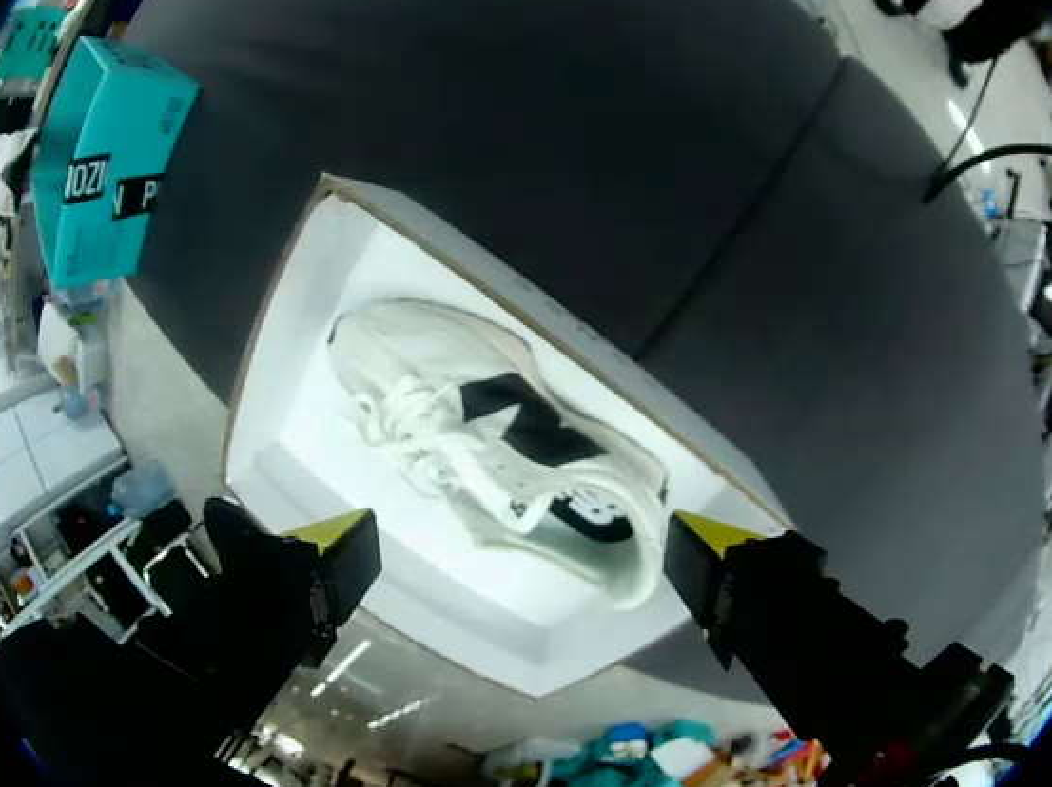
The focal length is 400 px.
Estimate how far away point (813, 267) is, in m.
0.255
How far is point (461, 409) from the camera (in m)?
0.246
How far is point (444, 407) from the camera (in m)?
0.241
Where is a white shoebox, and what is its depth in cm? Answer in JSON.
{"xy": [512, 616], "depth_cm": 37.5}
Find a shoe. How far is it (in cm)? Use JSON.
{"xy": [453, 398], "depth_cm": 24.8}
